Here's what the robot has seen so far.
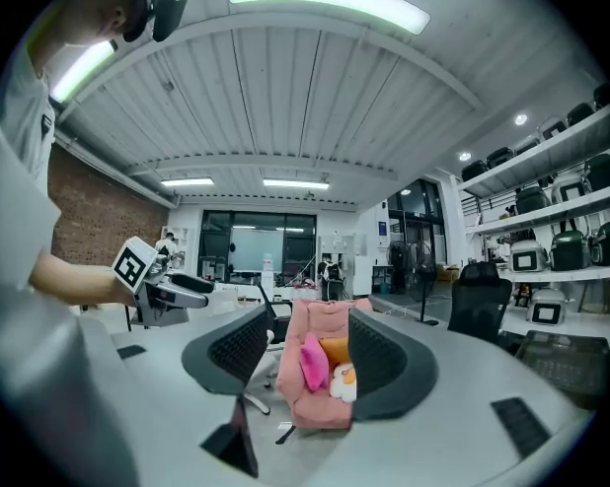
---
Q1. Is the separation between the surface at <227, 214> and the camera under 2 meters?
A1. Nope.

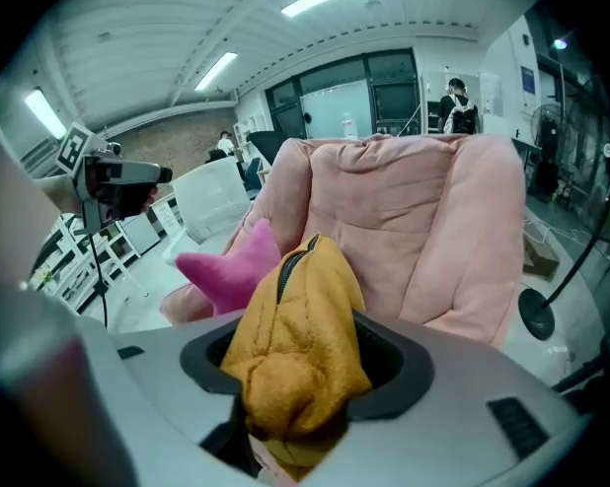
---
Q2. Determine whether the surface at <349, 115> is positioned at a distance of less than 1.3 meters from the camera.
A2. Nope.

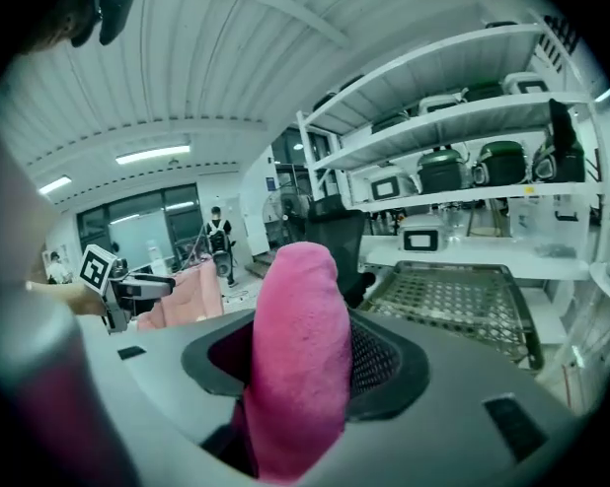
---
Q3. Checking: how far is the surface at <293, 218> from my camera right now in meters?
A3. Around 1.83 meters.

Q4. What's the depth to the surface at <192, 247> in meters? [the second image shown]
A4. Around 0.82 meters.

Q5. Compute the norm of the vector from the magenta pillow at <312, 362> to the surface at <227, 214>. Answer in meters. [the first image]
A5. Around 4.59 meters.

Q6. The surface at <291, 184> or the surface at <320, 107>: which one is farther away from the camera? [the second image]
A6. The surface at <320, 107>.

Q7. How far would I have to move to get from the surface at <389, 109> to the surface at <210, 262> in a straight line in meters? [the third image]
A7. Around 1.97 meters.

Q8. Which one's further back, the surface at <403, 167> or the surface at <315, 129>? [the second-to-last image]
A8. The surface at <315, 129>.

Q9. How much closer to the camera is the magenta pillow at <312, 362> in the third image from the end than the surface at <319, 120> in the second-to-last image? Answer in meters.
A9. 2.18 meters.

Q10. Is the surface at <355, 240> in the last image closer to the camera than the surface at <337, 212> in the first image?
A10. Yep.

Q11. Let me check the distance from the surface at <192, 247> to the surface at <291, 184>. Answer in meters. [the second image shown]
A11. Around 0.81 meters.

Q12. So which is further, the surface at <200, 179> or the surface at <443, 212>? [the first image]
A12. The surface at <443, 212>.

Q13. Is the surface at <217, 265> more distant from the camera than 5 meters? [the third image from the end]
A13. Nope.

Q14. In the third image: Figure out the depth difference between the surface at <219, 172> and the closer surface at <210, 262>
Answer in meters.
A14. Around 2.40 meters.

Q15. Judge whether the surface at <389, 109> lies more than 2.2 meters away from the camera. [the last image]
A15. Nope.

